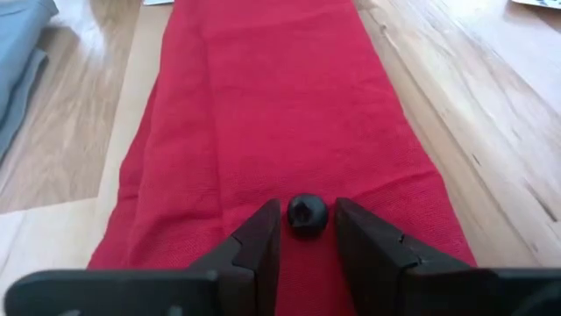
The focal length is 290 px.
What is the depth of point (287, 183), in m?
0.119
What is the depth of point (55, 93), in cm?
16.6
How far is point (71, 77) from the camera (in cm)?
17.4
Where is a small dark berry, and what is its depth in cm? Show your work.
Pixel: (307, 213)
Edges: (307, 194), (307, 237)
Apparent span = 237 - 194 = 43 px
Physical span ≈ 1.6 cm
Distance = focal length * physical span / apparent span = 290 * 1.6 / 43 = 10.8 cm
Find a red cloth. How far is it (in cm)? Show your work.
Pixel: (280, 115)
Edges: (144, 114), (445, 191)
Apparent span = sqrt((445 - 144)^2 + (191 - 114)^2) = 311 px
Physical span ≈ 14.6 cm
Distance = focal length * physical span / apparent span = 290 * 14.6 / 311 = 13.6 cm
